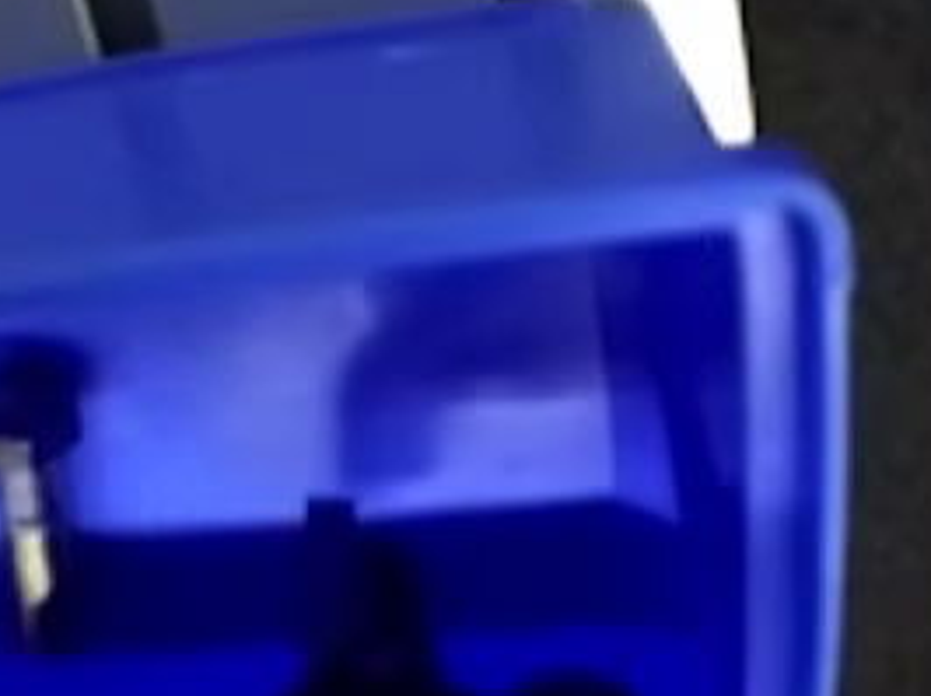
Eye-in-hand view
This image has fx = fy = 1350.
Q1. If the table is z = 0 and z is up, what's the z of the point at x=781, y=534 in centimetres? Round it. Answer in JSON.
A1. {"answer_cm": 7}

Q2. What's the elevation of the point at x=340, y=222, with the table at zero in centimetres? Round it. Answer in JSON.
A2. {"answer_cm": 7}

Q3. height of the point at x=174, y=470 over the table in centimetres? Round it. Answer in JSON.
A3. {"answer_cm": 0}

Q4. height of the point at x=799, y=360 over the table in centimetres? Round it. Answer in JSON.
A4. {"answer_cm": 7}

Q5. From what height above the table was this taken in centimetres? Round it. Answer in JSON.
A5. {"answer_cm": 16}

